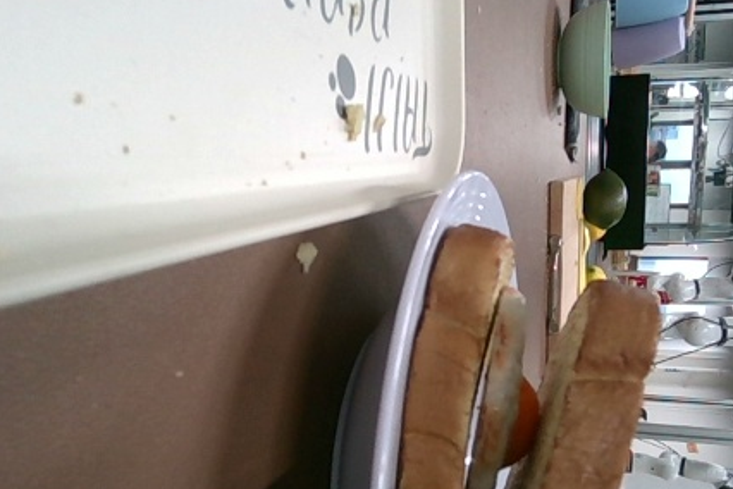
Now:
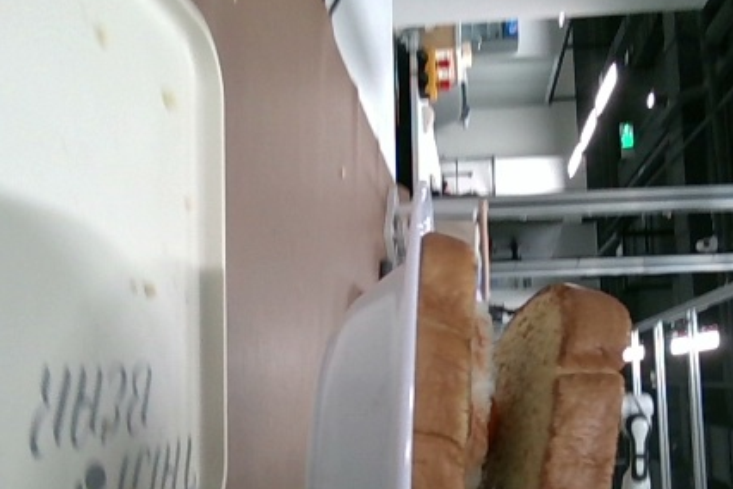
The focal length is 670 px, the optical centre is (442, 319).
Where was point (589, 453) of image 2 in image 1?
moved
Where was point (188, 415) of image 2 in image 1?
[424, 51]
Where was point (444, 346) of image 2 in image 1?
moved
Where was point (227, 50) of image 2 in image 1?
out of view
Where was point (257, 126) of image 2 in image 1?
out of view
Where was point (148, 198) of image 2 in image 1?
out of view
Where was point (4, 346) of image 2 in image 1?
out of view
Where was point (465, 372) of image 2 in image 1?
moved
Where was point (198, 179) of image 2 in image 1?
out of view
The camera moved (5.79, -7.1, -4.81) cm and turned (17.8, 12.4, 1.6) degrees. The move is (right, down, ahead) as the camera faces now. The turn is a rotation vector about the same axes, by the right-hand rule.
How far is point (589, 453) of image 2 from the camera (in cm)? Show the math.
In image 1: it moved, so can't triangulate
Depth ≈ 17.2 cm
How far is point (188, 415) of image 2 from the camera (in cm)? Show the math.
In image 1: (424, 51)
Lens distortion: small
Corrected for the turn = (424, 51) rotated by (-17.8, -12.4, -1.6) degrees = (277, 271)
Shift in y = 271 − 415 = -144 px
Pixels from centre = 271 − 319 = -48 px
Depth = (focal length × move down − pixels from centre × move ahead) ÷ shift = (670 × (-7.1) − (-48) × (-4.81)) ÷ (-144) = (-4757 − 230.88) ÷ (-144) = -4987.88 ÷ (-144) = 34.6 cm
